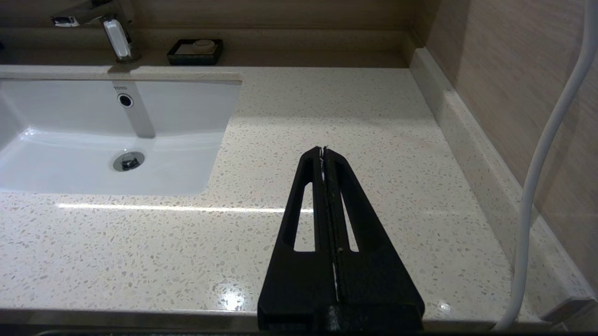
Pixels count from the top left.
The distance from the camera to the spot at pixel [69, 284] is 25.6 cm.
Checking the spot at pixel [241, 75] against the spot at pixel [439, 221], the farther from the camera turns out to be the spot at pixel [241, 75].
The direct distance between the spot at pixel [69, 284] and the spot at pixel [449, 144] works out to 42.5 cm.
